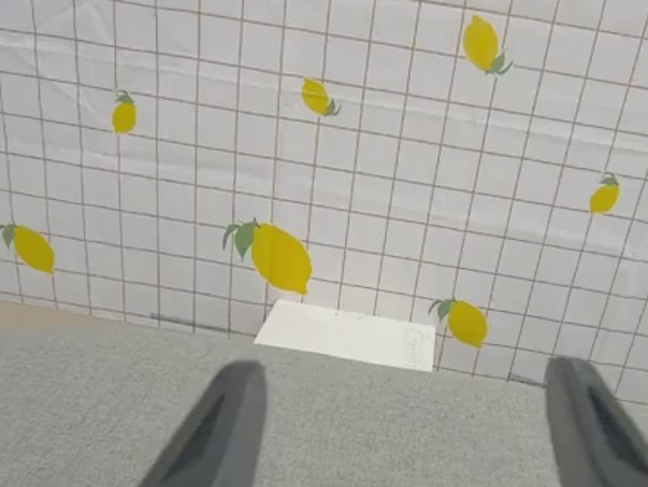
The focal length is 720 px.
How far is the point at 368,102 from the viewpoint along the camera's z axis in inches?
33.63

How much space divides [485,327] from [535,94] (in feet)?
0.98

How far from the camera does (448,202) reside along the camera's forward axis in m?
0.88

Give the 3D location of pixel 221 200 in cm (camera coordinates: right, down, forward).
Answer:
(-12.7, -5.2, 92.8)

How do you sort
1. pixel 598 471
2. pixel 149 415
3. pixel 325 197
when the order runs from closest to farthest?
pixel 598 471
pixel 149 415
pixel 325 197

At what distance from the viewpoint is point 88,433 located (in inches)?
13.84

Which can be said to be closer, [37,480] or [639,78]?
[37,480]

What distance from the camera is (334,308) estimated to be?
3.138ft

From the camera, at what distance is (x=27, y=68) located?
0.91m

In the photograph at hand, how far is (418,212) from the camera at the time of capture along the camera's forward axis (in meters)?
0.89

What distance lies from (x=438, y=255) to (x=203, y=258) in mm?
308

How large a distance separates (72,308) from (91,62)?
0.34m

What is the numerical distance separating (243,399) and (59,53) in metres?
0.89

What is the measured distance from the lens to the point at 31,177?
961mm

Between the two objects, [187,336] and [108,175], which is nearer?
[187,336]

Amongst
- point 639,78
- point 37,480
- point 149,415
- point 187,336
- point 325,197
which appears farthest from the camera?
point 325,197

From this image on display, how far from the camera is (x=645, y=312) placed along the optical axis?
0.88m

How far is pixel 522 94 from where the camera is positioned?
2.700 ft

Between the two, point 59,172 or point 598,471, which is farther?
point 59,172

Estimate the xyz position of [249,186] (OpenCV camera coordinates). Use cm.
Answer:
(-9.1, -7.0, 91.6)

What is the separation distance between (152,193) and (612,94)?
0.57 meters

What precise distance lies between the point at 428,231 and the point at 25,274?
558mm

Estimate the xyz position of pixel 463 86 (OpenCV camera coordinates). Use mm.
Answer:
(160, -178, 830)
